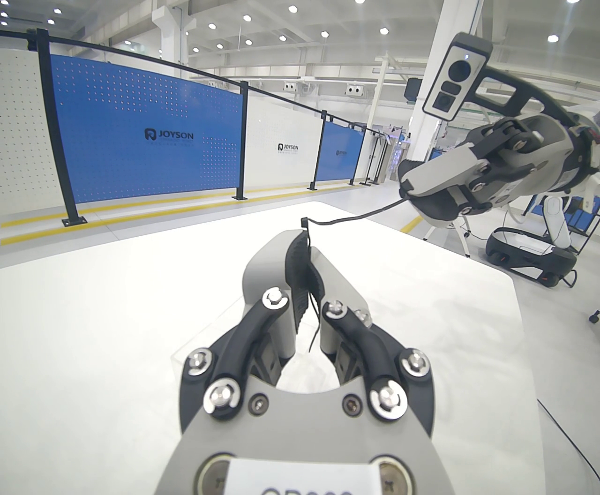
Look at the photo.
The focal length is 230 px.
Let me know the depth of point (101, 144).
Close to 1503mm.
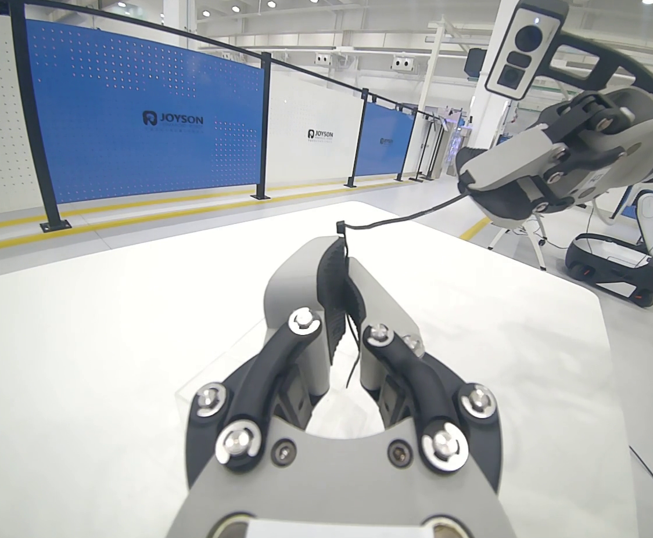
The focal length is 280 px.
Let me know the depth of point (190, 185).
Close to 2159mm.
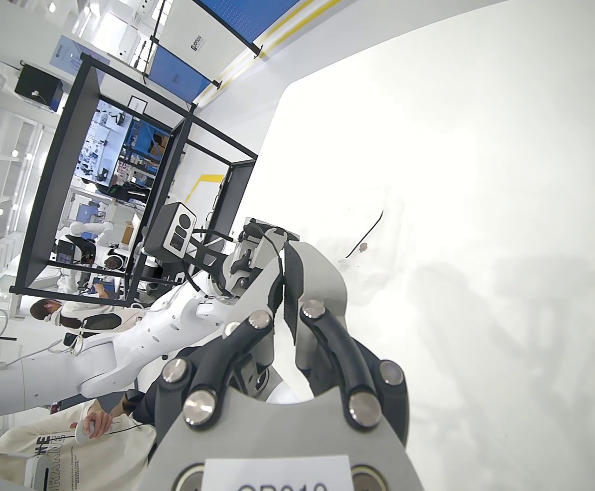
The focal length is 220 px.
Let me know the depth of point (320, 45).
Close to 1759mm.
